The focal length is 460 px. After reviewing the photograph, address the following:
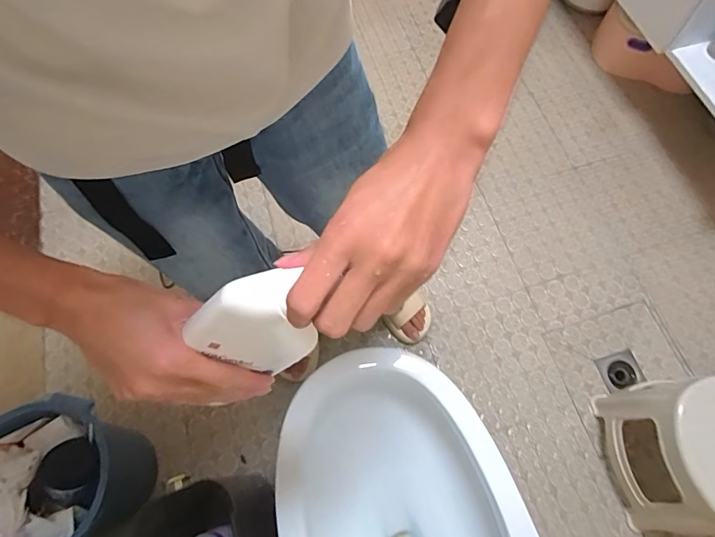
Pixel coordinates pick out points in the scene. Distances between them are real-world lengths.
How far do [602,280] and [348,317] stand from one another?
1192 millimetres

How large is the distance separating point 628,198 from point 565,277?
0.339 m

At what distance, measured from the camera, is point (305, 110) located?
45.4 centimetres

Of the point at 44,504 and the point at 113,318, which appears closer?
the point at 113,318

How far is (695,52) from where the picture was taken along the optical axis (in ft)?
3.687

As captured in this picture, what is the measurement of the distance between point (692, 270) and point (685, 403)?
22.22 inches

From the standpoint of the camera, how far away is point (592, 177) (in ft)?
4.438

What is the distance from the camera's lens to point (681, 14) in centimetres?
105.8

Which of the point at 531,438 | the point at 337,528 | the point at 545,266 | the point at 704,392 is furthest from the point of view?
the point at 545,266

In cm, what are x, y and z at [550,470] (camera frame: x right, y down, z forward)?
(45.3, 46.7, 107.8)

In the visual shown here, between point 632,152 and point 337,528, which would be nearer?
point 337,528

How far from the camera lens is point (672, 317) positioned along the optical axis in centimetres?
120.3

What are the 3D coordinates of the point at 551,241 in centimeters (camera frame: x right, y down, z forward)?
(56.0, -8.0, 128.5)

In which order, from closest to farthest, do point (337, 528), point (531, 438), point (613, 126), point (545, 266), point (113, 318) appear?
point (113, 318)
point (337, 528)
point (531, 438)
point (545, 266)
point (613, 126)

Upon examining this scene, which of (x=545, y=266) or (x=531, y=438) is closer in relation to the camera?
(x=531, y=438)

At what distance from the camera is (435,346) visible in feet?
3.853

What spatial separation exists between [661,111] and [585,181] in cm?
46.6

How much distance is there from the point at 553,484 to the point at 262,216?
0.904m

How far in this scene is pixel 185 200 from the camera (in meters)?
0.498

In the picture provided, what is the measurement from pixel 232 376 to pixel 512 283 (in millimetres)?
1038

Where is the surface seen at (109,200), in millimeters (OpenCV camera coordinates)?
(-233, -65, 440)

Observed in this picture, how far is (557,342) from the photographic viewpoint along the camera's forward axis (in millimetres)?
1184

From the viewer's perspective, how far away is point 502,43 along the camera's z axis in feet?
0.810
